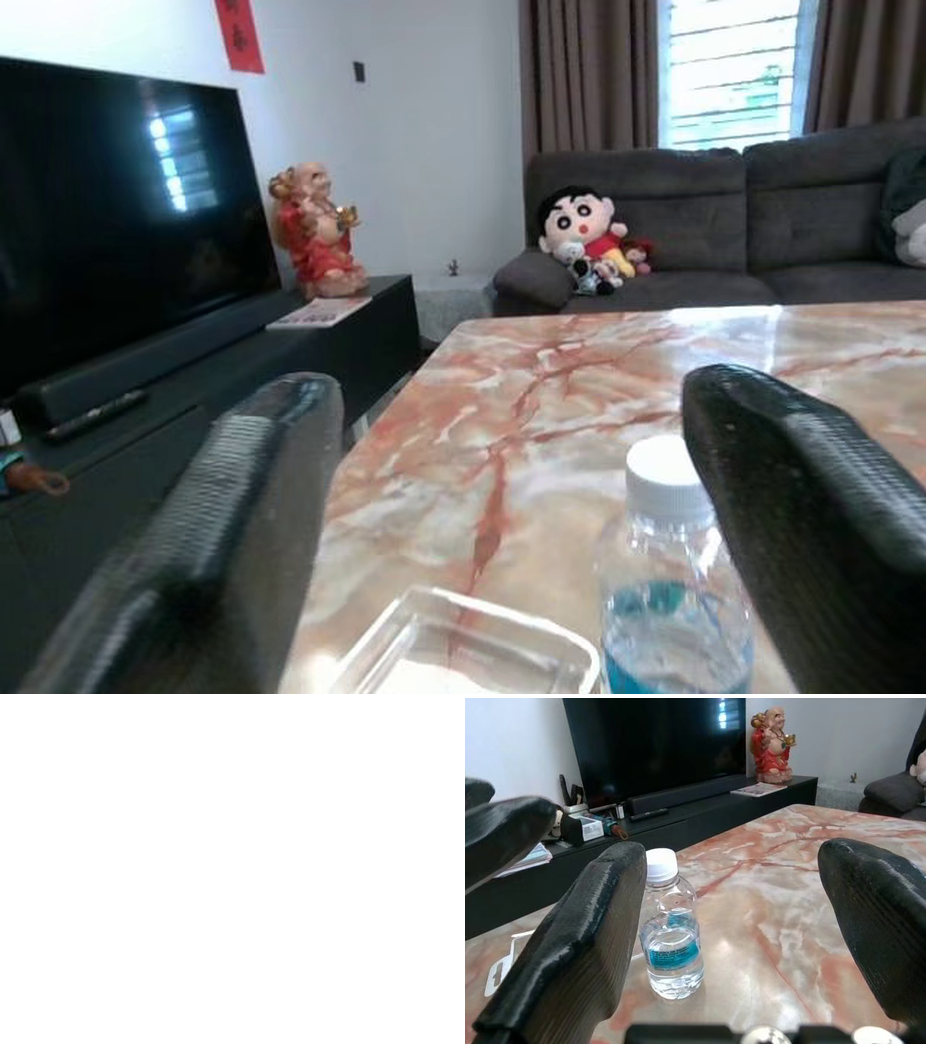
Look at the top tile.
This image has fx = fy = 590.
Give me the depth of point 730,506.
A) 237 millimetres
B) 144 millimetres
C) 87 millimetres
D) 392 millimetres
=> C
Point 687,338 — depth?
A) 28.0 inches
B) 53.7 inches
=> A
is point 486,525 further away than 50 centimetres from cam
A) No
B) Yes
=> A
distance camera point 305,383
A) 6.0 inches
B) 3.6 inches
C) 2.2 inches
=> B
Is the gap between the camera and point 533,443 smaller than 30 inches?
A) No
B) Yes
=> B
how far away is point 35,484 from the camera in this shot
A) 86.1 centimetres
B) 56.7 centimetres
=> A
